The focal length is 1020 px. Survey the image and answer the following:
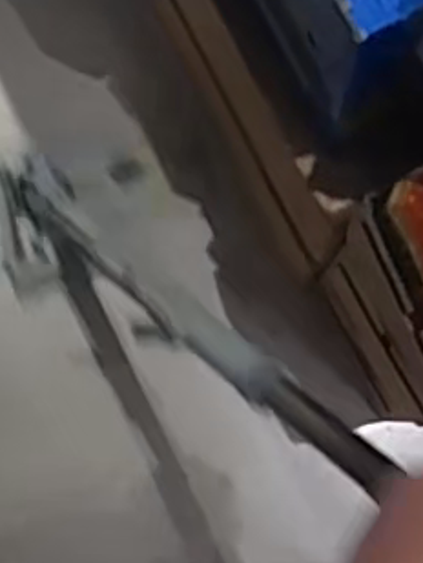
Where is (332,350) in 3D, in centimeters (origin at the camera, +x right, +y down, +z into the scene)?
(15.0, 8.6, 126.3)

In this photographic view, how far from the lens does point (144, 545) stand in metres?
1.215

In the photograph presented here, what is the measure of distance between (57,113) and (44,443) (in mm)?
397

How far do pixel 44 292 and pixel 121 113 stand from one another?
231 millimetres

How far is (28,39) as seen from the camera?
49.55 inches

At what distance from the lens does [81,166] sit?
123.0 cm

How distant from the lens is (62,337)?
4.026ft

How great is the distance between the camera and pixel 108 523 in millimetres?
1221

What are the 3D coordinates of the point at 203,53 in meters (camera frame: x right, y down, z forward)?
(-0.009, -0.268, 1.212)

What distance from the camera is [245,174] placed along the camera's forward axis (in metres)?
1.240

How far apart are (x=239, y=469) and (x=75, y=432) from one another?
0.204 metres

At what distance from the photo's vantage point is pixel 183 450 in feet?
4.038

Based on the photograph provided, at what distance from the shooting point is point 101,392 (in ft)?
4.041

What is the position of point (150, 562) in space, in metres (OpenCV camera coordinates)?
(-0.073, 0.335, 1.211)

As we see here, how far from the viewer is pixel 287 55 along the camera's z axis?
0.804m
